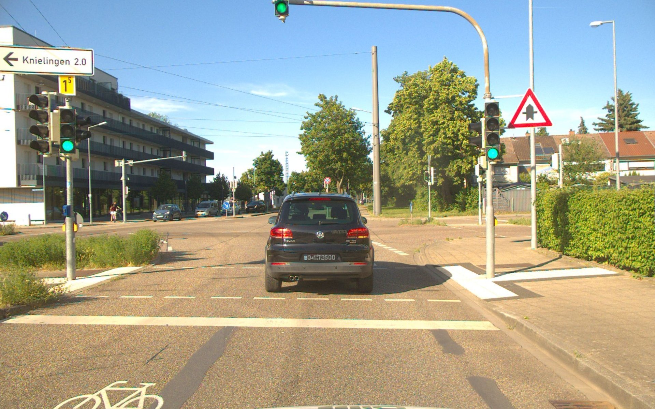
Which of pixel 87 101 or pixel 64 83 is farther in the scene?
pixel 87 101

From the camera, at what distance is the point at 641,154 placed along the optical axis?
6050 cm

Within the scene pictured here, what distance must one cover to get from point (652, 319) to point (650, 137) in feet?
217

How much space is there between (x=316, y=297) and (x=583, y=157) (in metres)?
50.3

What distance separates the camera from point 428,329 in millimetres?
6705

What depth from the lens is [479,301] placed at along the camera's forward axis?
343 inches

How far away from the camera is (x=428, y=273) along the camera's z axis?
1188 centimetres

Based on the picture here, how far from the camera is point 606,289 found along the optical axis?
28.4 ft

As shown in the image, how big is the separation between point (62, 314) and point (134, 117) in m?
67.5

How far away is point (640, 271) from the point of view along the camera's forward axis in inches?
397

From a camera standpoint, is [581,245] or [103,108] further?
[103,108]

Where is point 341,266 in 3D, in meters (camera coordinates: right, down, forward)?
(0.13, 0.96, 8.46)

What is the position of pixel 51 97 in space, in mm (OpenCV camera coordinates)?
(-27126, -9473, 53084)

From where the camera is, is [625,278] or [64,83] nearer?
[625,278]

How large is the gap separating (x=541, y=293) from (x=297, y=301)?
3881 mm

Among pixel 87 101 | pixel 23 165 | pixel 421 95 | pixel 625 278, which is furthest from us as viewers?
pixel 87 101

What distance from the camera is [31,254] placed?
42.9ft

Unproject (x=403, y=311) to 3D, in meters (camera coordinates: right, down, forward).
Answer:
(1.00, 1.49, 7.81)

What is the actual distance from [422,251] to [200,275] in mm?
6732

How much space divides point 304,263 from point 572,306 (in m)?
3.86

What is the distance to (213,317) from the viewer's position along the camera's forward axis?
288 inches

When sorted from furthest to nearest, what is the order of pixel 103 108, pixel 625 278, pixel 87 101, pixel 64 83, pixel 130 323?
pixel 103 108 → pixel 87 101 → pixel 64 83 → pixel 625 278 → pixel 130 323

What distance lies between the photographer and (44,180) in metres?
47.3
